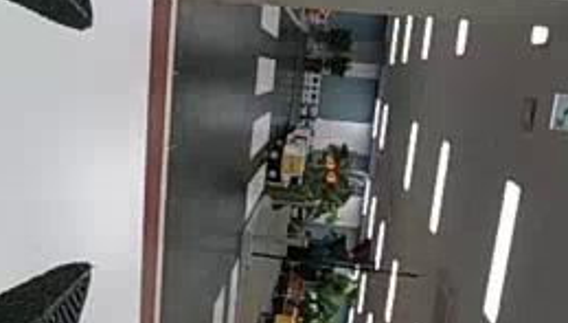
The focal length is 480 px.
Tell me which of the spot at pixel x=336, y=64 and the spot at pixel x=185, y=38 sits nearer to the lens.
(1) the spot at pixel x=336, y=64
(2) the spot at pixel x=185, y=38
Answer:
(2) the spot at pixel x=185, y=38
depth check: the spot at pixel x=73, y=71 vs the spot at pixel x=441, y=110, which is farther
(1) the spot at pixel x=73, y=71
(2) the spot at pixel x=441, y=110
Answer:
(2) the spot at pixel x=441, y=110
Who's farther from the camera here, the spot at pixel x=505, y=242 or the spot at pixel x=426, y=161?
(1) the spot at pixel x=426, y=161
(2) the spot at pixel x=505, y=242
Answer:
(1) the spot at pixel x=426, y=161
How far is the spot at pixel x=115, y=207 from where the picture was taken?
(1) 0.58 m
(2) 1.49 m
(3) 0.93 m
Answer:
(1) 0.58 m
